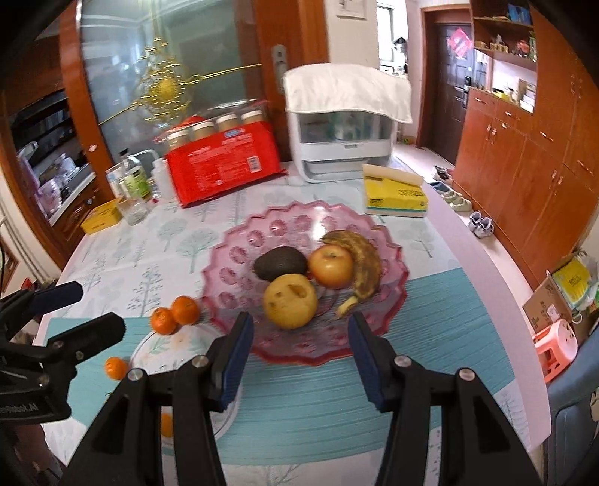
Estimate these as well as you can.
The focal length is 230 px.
<question>I'm curious, which is larger in real life, the red pack or the apple?</question>
<answer>The red pack.</answer>
<question>Left or right: which way does the pink dish located at (x=234, y=289) travel to reach the apple in this shot?</question>
<answer>Right.</answer>
<question>Can you tell me if the red pack is right or left of the apple in this shot?</question>
<answer>Left.</answer>
<question>If a person carried the avocado to the red pack, would they be moving it farther from the camera or closer to the camera?</question>
<answer>Farther.</answer>
<question>Which horizontal direction does the banana take toward the pink dish located at (x=234, y=289) in this image, right or left?</question>
<answer>Left.</answer>
<question>In the camera's frame, what displacement brings the apple located at (x=331, y=262) to where the avocado located at (x=283, y=260) is? Give left/right, up/down and forward/back.</question>
<answer>66 millimetres to the left / 2 millimetres up / 17 millimetres forward.</answer>
<question>To get to the red pack, does the pink dish located at (x=234, y=289) need to travel up or down in the frame?</question>
<answer>Up.</answer>
